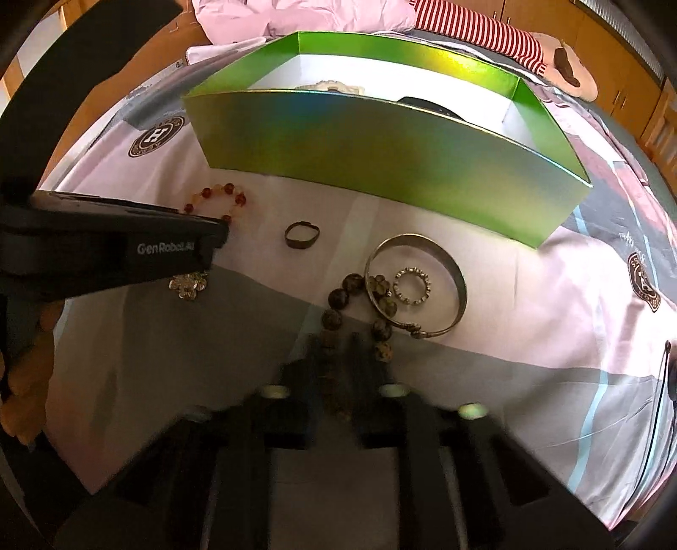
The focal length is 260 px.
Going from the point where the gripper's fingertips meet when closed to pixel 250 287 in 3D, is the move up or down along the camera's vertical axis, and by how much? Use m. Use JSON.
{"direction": "up", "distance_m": 0.030}

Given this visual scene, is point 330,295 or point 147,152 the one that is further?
point 147,152

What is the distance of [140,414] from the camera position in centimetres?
10.5

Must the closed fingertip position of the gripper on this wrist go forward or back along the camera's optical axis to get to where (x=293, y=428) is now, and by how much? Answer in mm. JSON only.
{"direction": "back", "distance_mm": 64}

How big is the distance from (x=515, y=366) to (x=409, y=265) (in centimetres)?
8.9

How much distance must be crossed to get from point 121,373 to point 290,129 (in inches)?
7.32

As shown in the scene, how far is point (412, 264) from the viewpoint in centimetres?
14.7

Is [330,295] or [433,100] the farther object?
[433,100]

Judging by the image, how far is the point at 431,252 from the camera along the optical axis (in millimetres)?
150

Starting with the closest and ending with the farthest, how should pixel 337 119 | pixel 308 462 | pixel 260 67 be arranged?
pixel 308 462 < pixel 337 119 < pixel 260 67

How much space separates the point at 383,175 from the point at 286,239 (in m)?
0.071

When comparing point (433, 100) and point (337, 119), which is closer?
point (337, 119)

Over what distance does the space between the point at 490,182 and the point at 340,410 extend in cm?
14.7

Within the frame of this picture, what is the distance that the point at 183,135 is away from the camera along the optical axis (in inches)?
8.76

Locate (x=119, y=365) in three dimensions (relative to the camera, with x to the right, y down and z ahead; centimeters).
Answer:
(-13.7, 5.7, 11.7)

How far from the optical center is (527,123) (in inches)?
6.69

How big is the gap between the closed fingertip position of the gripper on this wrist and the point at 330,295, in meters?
0.028

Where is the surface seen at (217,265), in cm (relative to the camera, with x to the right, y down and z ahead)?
(-7.1, -0.6, 14.9)

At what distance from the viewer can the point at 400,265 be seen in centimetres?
14.7

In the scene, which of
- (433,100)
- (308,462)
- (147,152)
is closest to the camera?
(308,462)

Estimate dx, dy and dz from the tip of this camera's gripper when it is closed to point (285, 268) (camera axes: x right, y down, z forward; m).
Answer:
(-0.029, -0.041, 0.018)

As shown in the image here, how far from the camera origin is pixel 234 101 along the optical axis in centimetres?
12.5

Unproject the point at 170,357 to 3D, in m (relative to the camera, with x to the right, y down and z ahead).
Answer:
(-0.093, 0.046, 0.122)

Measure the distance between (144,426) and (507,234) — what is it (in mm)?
264

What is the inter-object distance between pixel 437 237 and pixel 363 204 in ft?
0.173

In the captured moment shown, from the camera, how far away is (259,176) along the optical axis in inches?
7.17

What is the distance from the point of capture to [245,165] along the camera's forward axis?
17.8 cm
